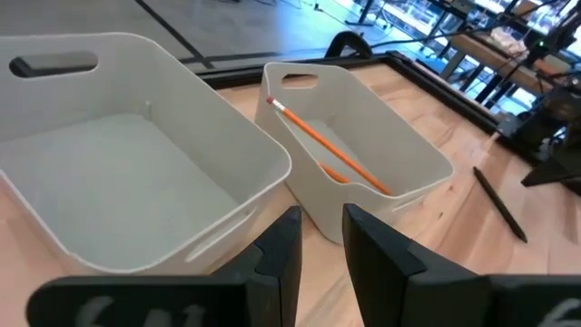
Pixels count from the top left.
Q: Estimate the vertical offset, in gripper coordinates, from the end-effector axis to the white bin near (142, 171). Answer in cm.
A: down 3.5
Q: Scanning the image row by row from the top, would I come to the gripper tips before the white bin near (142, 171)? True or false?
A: false
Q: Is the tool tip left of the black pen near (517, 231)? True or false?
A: true
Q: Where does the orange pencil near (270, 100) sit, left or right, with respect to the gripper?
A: left
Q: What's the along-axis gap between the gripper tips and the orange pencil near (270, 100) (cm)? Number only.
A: 19.9
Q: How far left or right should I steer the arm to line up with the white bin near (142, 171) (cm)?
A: left 14.3
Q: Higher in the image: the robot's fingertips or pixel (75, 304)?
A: the robot's fingertips
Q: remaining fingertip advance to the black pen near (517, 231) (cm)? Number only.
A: 25.1
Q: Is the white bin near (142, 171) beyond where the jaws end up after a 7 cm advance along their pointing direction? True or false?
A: true
